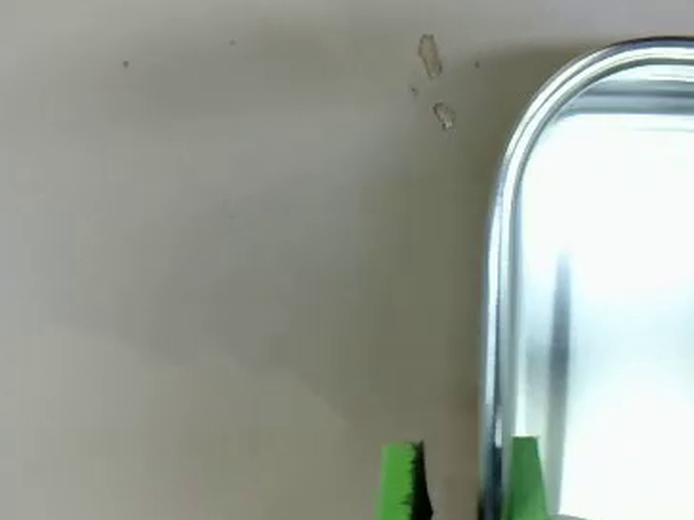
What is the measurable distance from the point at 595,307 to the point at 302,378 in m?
0.075

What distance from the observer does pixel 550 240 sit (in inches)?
6.20

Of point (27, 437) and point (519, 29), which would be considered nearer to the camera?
point (519, 29)

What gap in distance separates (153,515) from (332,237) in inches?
3.71

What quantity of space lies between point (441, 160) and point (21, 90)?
10.6 cm

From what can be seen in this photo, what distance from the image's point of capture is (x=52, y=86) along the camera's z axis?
0.521 feet

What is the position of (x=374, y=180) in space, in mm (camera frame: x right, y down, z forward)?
(6, -19, 158)

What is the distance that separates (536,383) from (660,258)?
4.4 cm

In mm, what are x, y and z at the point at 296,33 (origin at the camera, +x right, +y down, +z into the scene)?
(-13, -52, 153)

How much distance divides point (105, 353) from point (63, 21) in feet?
0.275

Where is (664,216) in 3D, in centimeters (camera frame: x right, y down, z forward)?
(7.6, -1.2, 15.3)

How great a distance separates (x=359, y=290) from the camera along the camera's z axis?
164 millimetres

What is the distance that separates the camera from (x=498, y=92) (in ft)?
0.500

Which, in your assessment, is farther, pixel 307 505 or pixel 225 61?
pixel 307 505

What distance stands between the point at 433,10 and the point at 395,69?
0.053ft

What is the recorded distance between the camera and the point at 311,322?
0.545 feet

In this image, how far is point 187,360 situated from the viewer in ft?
0.559

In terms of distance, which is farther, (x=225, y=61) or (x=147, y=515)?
(x=147, y=515)

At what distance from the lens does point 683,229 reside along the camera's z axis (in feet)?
0.504

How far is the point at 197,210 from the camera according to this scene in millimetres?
163

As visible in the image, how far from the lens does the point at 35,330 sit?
0.172m
